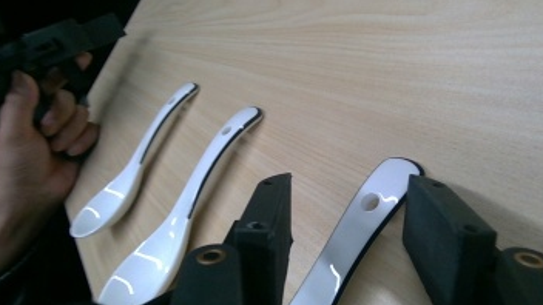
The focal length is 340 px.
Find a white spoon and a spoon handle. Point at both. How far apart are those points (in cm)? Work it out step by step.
White spoon: pixel (105, 208), depth ≈ 23.1 cm
Spoon handle: pixel (165, 117), depth ≈ 23.9 cm
Difference across the image ≈ 7.5 cm
Depth difference = 23.9 - 23.1 = 0.8 cm
Distance = √(difference across the image² + depth difference²) = √(7.5² + 0.8²) = 7.5 cm
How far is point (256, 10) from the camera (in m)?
0.231
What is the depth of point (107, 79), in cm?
41.8
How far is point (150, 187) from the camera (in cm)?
23.6
